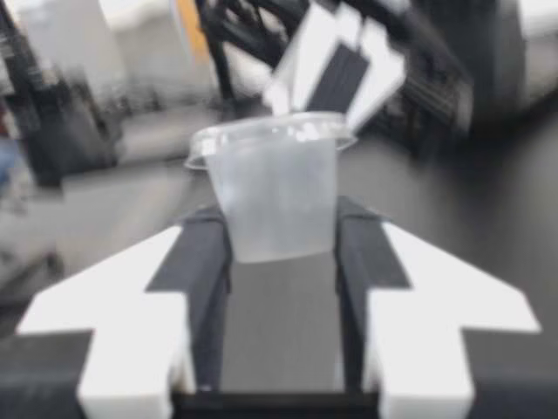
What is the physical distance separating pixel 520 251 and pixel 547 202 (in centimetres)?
6.8

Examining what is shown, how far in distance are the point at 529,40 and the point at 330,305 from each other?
0.509m

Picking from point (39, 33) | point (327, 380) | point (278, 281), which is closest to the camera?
point (327, 380)

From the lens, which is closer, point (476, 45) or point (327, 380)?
point (327, 380)

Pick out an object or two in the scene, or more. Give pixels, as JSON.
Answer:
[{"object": "cup", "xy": [275, 188]}]

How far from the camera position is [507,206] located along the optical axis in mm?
454

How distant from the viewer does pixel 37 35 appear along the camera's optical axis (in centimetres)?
349.7

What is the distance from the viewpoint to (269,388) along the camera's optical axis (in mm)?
352

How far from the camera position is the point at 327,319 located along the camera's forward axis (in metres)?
0.394

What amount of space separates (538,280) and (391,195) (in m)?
0.174

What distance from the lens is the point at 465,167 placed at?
52.8 cm

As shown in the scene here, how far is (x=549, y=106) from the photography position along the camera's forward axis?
0.562 meters

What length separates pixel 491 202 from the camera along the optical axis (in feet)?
1.527

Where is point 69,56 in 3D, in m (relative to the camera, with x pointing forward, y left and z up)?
(3.665, 1.369, 1.065)

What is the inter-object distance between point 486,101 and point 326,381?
14.09 inches

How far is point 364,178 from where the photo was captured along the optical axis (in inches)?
22.10

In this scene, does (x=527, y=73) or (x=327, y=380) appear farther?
(x=527, y=73)

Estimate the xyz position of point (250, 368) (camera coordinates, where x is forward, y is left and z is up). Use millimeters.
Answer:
(372, 17, -101)
